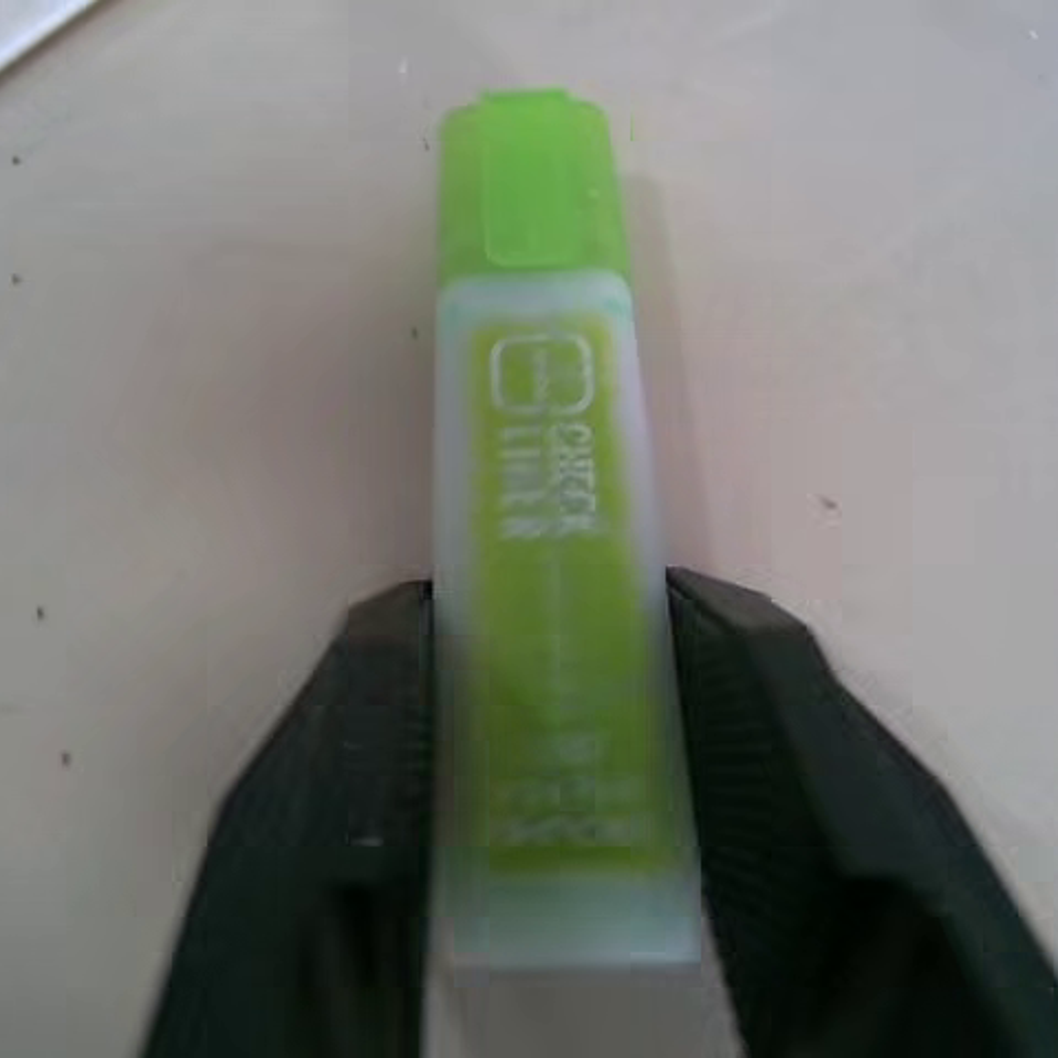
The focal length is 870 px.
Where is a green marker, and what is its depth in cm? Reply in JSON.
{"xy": [565, 860], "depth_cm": 7.8}
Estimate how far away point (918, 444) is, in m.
0.114
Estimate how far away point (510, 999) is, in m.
0.089
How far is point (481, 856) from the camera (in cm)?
7.9
